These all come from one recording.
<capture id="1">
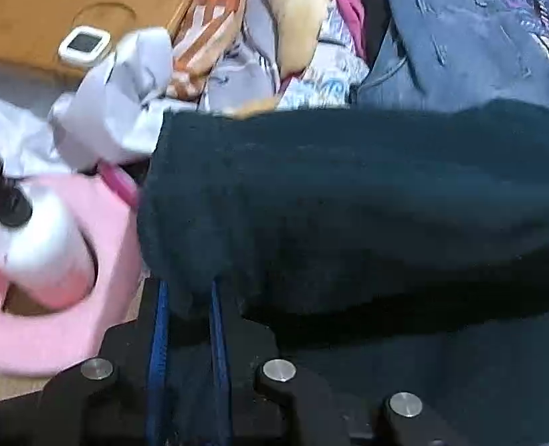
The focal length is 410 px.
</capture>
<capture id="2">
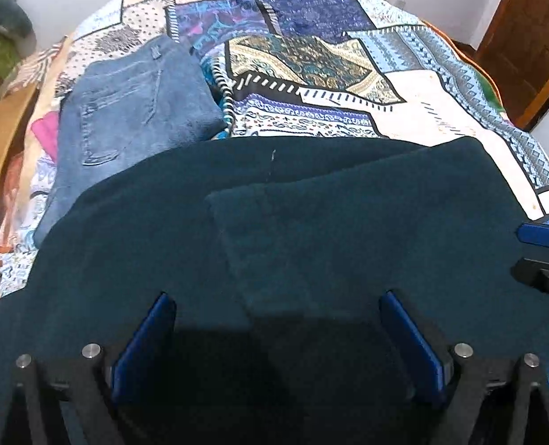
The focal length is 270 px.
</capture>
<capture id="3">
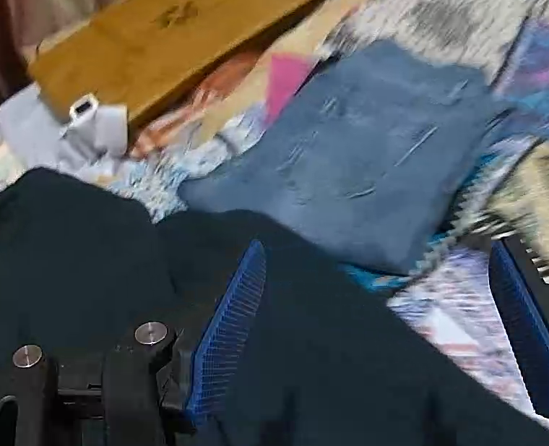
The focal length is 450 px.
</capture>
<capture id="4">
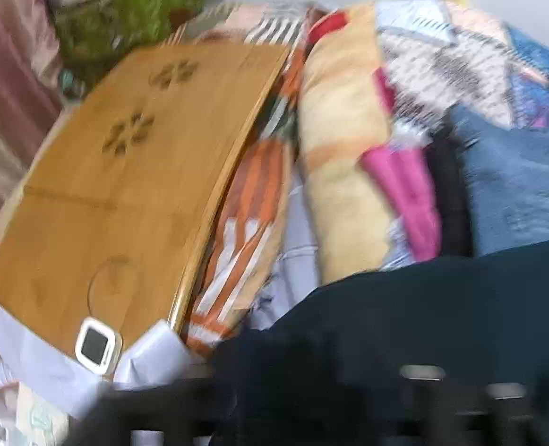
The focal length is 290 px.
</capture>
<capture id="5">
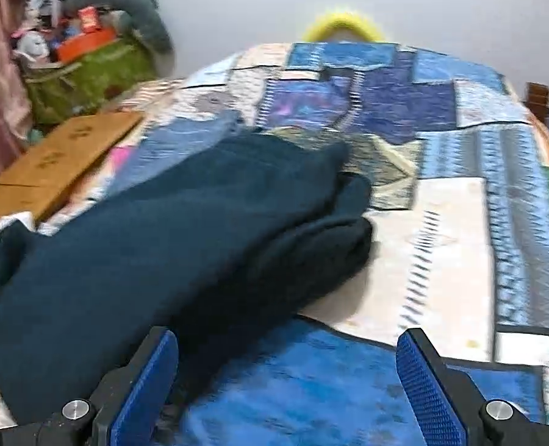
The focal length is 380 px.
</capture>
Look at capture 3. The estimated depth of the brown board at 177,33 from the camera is 0.67 meters.
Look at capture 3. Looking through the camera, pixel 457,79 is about 0.44 meters away.
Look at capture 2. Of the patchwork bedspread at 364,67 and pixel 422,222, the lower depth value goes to pixel 422,222.
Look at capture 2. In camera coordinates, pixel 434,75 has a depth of 0.34 meters.
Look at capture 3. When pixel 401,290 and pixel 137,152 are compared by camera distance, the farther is pixel 137,152.
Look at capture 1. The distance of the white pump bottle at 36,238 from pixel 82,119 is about 0.12 meters.
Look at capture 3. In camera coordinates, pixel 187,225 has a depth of 0.34 meters.
